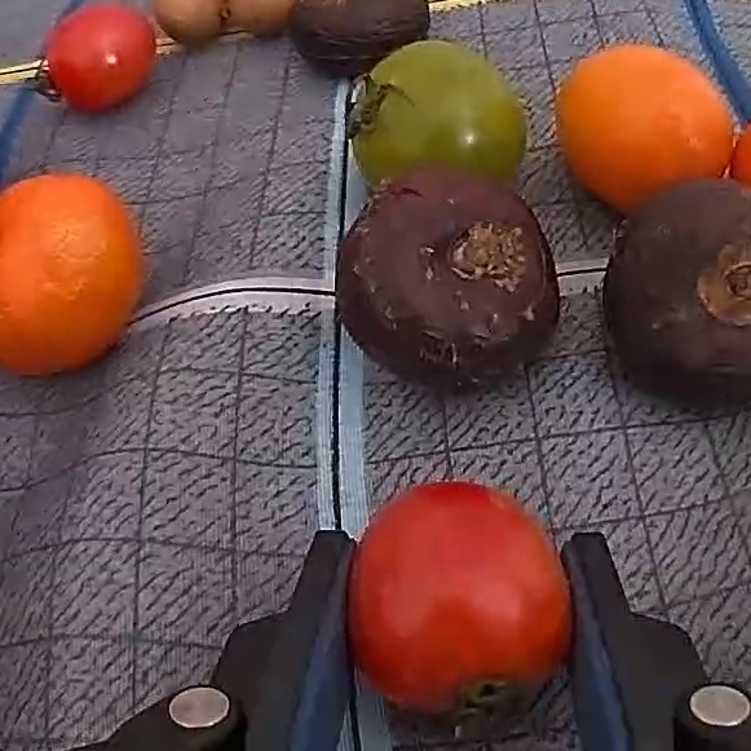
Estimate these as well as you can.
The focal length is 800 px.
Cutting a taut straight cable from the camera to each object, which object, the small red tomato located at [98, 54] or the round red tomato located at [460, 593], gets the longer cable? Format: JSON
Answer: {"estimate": "the small red tomato"}
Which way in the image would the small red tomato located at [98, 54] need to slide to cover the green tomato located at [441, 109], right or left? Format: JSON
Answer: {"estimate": "right"}
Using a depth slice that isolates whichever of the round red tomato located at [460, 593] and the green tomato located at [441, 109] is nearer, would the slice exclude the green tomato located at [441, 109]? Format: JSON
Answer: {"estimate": "yes"}
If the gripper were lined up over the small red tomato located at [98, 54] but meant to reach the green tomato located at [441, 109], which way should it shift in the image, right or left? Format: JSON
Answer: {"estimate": "right"}
